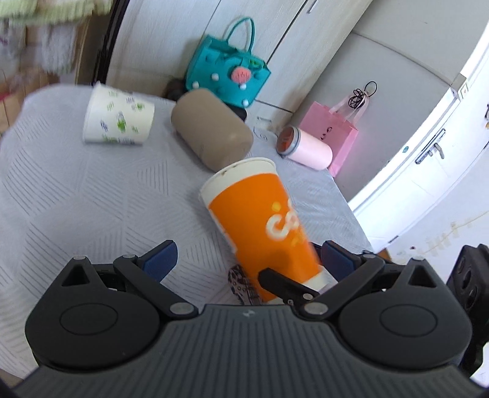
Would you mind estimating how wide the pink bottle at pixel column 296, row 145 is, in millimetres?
About 59 millimetres.
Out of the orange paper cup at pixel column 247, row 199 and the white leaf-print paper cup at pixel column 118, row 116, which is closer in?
The orange paper cup.
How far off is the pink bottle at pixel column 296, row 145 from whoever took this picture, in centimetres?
About 40.5 centimetres.
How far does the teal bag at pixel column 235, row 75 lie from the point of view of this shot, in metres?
About 0.760 metres.
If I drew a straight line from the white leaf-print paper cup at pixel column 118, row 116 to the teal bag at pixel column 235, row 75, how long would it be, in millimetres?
About 650 millimetres.
